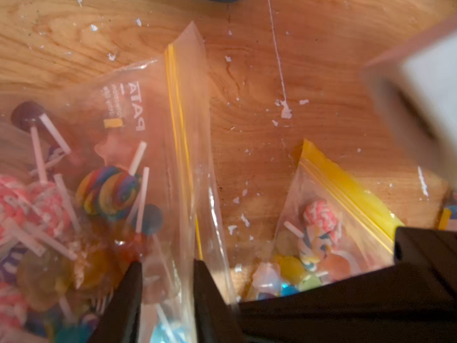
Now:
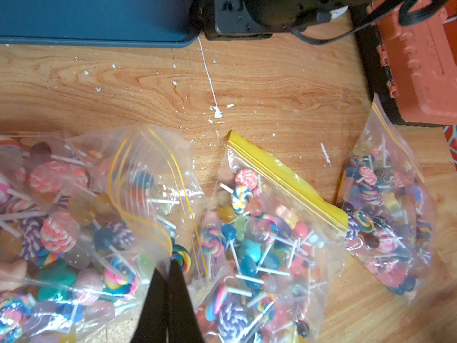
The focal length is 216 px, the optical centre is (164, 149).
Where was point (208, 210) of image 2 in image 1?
[262, 260]
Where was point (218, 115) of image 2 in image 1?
[286, 114]
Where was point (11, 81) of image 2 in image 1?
out of view
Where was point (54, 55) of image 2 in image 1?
out of view
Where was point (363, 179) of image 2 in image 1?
out of view
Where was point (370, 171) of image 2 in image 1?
out of view
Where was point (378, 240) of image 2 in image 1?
out of view
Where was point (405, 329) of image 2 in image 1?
out of view
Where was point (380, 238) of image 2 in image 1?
out of view
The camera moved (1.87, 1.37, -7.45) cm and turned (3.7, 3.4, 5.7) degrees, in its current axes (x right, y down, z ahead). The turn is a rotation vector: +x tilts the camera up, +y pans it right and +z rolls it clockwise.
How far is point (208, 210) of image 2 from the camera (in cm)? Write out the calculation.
Same point in image 1: (262, 260)
Lens distortion: small, but non-square pixels can throw off triangulation
Depth ≈ 21.4 cm
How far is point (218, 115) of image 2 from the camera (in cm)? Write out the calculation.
Same point in image 1: (286, 114)
Lens distortion: small
Corrected for the turn = (286, 114) rotated by (-3.7, -3.4, -5.7) degrees = (265, 118)
Parallax in x = 265 - 218 = 47 px
Pixels from centre = 265 - 164 = 101 px
Depth = (focal length × move right - pixels from centre × move ahead) / parallax = (216 × 1.87 - 101 × (-7.45)) / 47 = (403.92 - (-752.45)) / 47 = 1156.37 / 47 = 24.6 cm
